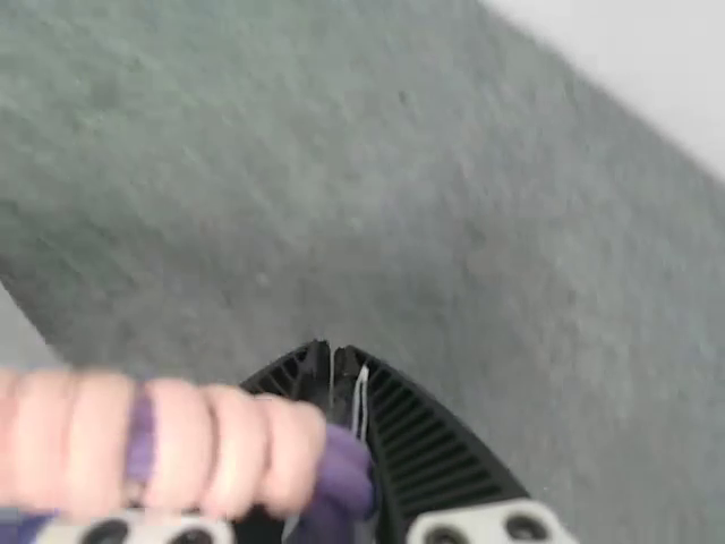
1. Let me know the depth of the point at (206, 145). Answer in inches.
10.5 inches
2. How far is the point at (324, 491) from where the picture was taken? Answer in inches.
3.3 inches
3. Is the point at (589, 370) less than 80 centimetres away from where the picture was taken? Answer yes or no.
Yes
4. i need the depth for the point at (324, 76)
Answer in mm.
296 millimetres
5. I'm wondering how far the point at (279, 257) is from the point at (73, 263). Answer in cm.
9.6 centimetres
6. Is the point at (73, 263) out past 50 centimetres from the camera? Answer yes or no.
No
